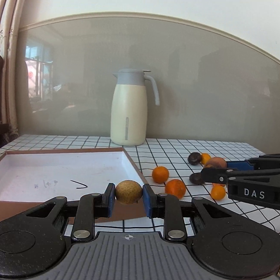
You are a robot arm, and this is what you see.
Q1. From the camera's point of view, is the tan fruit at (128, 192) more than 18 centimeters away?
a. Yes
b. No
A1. b

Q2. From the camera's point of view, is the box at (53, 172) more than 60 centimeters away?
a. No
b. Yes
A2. a

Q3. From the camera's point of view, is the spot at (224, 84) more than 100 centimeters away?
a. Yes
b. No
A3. b

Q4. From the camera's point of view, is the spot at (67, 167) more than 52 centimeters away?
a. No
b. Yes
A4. a

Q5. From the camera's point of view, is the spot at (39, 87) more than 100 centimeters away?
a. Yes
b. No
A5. b

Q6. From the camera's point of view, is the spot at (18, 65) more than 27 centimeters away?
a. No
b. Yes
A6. b

